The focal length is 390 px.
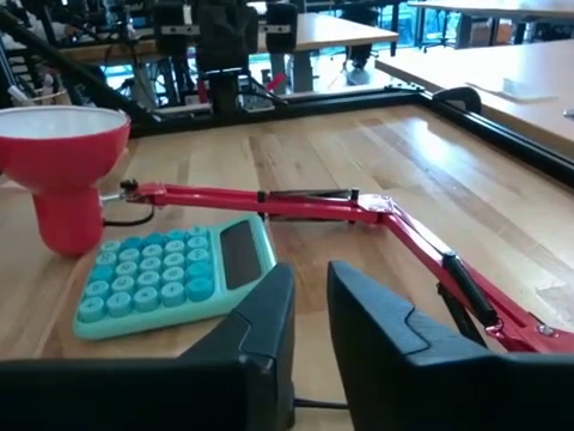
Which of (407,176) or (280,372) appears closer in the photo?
(280,372)

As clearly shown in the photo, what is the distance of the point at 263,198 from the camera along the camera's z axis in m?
0.376

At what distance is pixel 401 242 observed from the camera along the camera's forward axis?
0.348 meters

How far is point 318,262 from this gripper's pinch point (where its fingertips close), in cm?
22.4

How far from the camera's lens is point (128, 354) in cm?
26.1

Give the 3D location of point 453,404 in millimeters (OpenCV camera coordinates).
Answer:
(21, 23, 48)

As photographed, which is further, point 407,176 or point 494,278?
point 407,176

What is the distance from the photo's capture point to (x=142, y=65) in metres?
2.211

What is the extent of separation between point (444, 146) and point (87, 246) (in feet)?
1.494

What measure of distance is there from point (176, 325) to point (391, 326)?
24.2 cm

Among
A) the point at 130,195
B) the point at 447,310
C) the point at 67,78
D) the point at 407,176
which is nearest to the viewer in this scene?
the point at 447,310

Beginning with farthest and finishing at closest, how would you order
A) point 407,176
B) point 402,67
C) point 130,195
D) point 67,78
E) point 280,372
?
point 402,67 → point 67,78 → point 407,176 → point 130,195 → point 280,372

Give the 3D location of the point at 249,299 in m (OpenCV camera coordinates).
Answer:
(-0.008, 0.017, 0.080)

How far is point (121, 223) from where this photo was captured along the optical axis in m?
0.411

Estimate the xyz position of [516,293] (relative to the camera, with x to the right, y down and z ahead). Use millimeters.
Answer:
(168, 57, 284)

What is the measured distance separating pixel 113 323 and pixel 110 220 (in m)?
0.182

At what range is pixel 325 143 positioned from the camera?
1.901 feet

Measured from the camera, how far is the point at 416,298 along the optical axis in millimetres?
286

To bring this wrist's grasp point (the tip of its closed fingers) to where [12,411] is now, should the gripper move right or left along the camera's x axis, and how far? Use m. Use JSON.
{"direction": "left", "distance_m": 0.035}

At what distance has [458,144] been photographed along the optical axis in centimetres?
53.8

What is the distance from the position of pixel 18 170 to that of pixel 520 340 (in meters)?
0.349

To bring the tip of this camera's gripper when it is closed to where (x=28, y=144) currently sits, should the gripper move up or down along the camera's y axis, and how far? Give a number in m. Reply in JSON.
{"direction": "up", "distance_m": 0.071}

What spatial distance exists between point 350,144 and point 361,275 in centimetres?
49.1

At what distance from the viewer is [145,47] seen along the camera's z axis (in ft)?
7.082

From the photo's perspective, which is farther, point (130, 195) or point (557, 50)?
point (557, 50)

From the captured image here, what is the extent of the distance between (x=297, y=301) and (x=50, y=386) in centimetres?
26.6

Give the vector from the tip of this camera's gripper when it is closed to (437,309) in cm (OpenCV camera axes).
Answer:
(9.7, 4.8, 16.6)
